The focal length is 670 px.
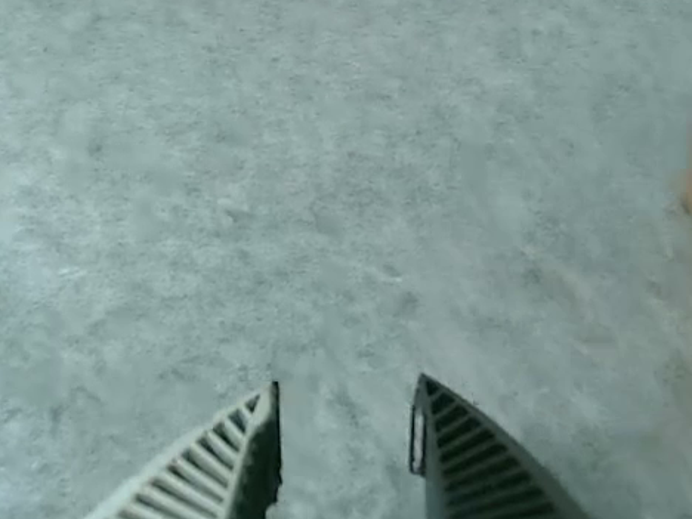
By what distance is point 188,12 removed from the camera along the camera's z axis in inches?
16.39

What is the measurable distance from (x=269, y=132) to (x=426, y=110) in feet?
0.270

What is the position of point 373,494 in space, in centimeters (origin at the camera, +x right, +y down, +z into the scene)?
(0.9, 7.9, 22.1)

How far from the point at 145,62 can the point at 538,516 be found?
1.166 ft

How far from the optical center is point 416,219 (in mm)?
301

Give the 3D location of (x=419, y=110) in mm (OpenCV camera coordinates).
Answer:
(38, -78, 352)

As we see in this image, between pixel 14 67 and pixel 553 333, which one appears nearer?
pixel 553 333

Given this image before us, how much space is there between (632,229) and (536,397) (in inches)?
3.96

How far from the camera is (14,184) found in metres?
0.324

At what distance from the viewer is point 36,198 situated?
0.317 meters

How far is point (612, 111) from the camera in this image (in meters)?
0.353

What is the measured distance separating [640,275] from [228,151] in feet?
0.656

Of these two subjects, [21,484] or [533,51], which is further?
[533,51]

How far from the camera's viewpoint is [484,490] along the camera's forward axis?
9.8 centimetres

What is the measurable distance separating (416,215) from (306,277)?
0.060 metres

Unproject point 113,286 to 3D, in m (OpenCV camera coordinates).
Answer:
(-0.098, 0.011, 0.283)

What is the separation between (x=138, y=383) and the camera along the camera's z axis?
0.830 ft

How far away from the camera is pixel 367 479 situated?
224mm

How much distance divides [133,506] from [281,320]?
0.578ft

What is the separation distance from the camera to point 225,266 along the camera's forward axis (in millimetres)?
287

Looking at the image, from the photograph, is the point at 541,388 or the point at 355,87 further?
the point at 355,87
